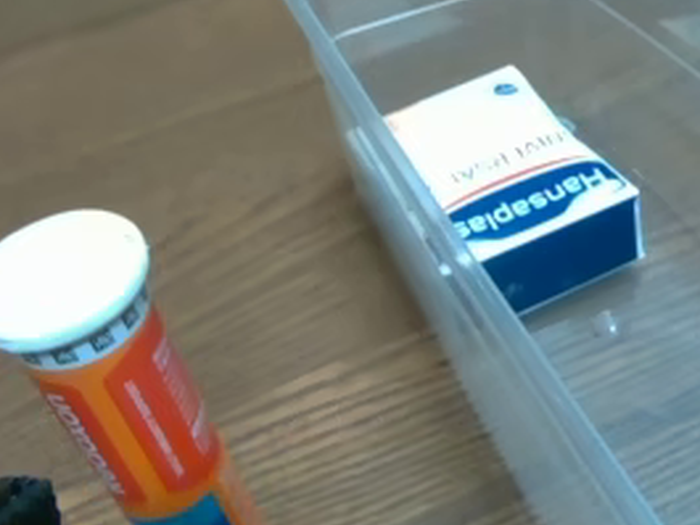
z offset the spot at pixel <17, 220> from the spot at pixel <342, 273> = 76 mm
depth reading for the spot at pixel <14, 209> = 442 mm
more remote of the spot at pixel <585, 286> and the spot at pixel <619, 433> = the spot at pixel <585, 286>
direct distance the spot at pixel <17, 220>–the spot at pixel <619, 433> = 303 mm
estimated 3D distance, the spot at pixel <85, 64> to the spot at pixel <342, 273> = 275 mm
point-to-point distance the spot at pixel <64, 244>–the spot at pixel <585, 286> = 205 mm
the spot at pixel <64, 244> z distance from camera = 175 mm
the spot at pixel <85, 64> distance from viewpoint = 545 mm
